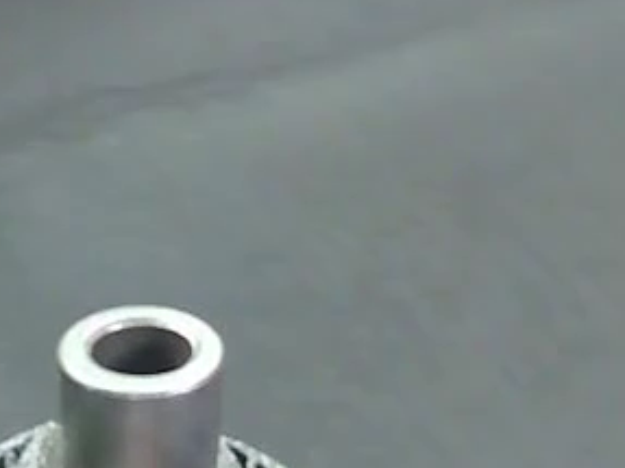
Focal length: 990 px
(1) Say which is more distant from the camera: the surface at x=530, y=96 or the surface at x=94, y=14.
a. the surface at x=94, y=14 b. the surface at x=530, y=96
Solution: b
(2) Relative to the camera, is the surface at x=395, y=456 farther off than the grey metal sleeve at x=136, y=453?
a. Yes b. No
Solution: a
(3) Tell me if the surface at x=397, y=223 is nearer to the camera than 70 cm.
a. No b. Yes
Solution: b
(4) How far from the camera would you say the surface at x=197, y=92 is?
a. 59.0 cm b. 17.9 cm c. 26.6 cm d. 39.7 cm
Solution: d
